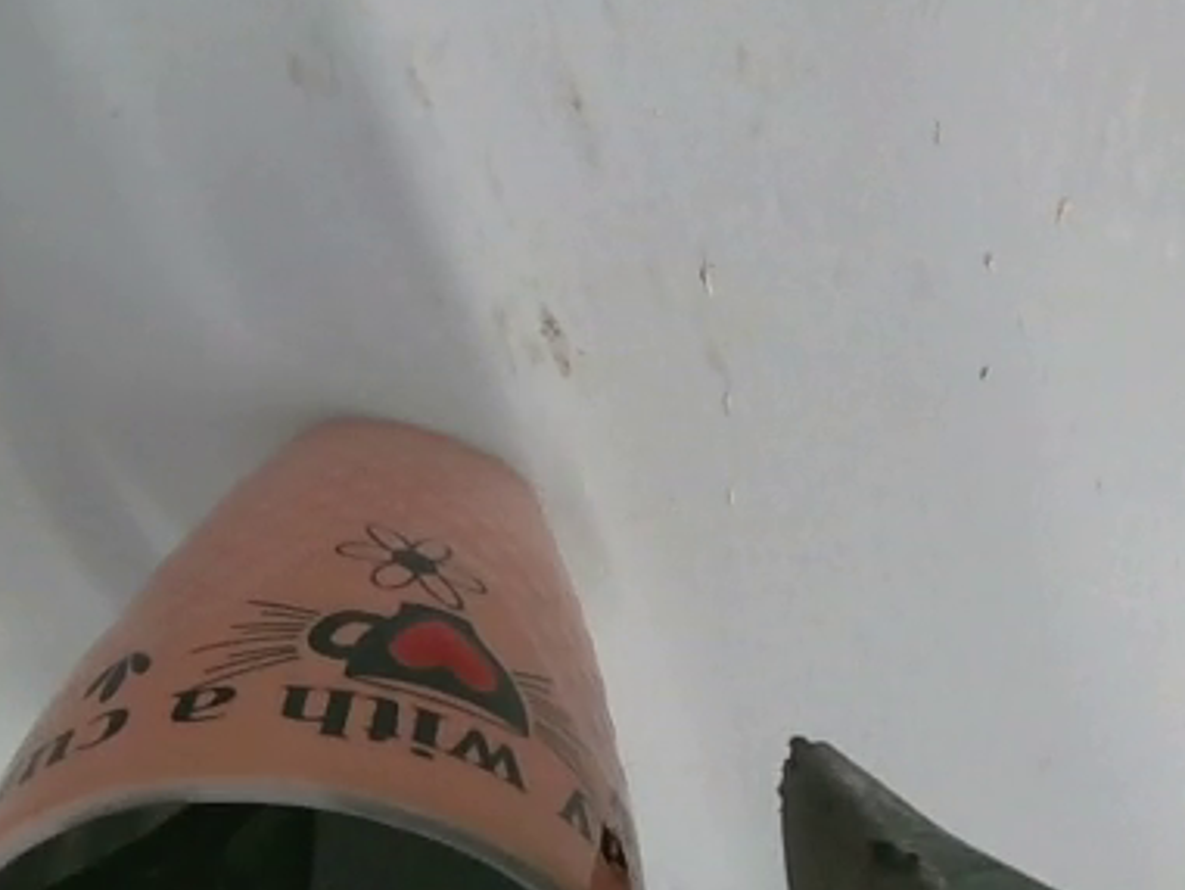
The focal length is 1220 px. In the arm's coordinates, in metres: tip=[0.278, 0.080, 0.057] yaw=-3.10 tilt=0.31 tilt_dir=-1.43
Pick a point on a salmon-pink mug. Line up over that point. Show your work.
Salmon-pink mug: pixel (356, 648)
Where the gripper would land: (561, 583)
Offset right in the image ≈ -0.016 m
Offset up in the image ≈ 0.036 m (as if seen from straight overhead; perspective puts the point's pixel below the landing spot)
Image right, in the arm's axes = (cos(yaw), sin(yaw)) = (cos(-3.10), sin(-3.10)) = (-0.999, -0.042)
Image up, in the arm's axes = (-sin(yaw), cos(yaw)) = (0.042, -0.999)
Move = offset right * image right + offset up * image up = -0.016 * (-0.999, -0.042) + 0.036 * (0.042, -0.999) = (0.017, -0.035) m
Goal = tip + move = (0.278, 0.080) + (0.017, -0.035) = (0.295, 0.045) m
Length of the move = sqrt(0.017^2 + (-0.035)^2) = 0.039 m
Already lined up (within 0.02 m)? 0.039 >= 0.02, so no
